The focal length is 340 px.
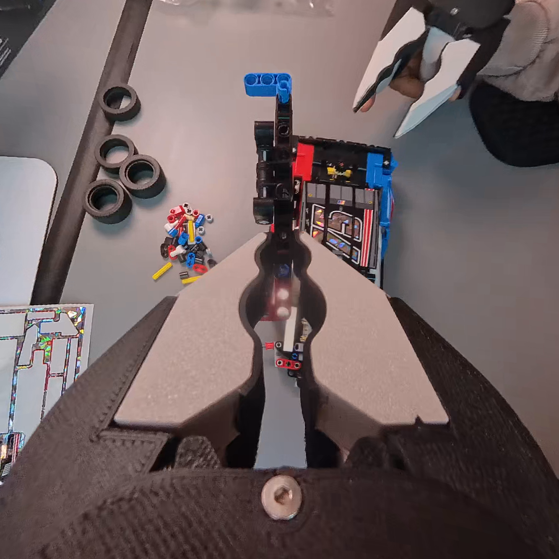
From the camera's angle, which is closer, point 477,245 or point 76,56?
point 477,245

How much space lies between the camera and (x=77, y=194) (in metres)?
0.366

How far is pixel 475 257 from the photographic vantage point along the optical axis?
375 mm

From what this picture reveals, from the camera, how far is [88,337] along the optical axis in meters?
0.334

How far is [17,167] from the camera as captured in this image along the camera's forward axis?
36.5 centimetres

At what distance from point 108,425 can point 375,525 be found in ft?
0.161

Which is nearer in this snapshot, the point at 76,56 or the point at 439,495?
the point at 439,495

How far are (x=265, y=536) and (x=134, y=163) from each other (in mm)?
380

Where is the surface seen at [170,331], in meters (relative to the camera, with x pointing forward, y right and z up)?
(0.085, -0.027, -0.013)

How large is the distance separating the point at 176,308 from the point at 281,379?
26.2 cm

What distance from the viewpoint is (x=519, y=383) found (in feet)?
1.140

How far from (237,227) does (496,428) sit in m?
0.327

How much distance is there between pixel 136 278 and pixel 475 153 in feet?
1.373

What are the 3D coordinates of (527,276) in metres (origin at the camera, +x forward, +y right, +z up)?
(0.373, 0.276, 0.005)

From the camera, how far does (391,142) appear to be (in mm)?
400

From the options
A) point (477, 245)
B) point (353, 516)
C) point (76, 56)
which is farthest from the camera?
point (76, 56)

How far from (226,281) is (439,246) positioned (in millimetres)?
338

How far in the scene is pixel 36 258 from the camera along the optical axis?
0.346m

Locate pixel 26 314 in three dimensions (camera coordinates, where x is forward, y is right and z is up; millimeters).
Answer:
(331, -244, -32)

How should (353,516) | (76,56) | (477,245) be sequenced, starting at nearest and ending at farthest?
(353,516), (477,245), (76,56)

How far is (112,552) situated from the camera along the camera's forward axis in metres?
0.046

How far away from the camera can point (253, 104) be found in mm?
402

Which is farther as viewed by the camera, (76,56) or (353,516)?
(76,56)
